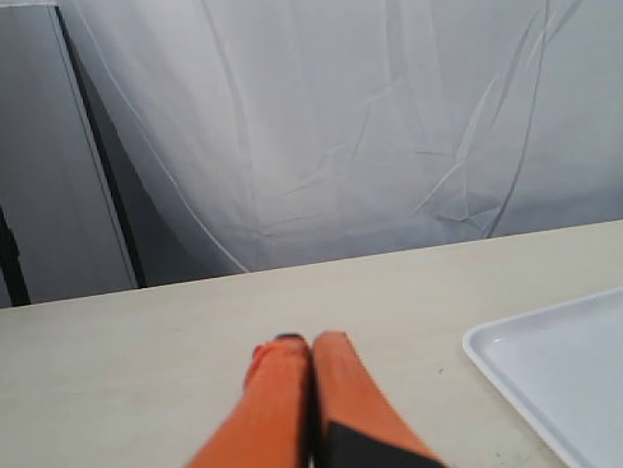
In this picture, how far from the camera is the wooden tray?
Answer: I can't answer that: there isn't a wooden tray in the photo.
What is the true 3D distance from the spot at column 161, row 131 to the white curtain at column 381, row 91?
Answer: around 26.8 cm
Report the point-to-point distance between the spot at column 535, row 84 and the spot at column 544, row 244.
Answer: around 18.6 cm
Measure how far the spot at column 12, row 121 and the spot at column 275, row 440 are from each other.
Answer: around 82.7 cm
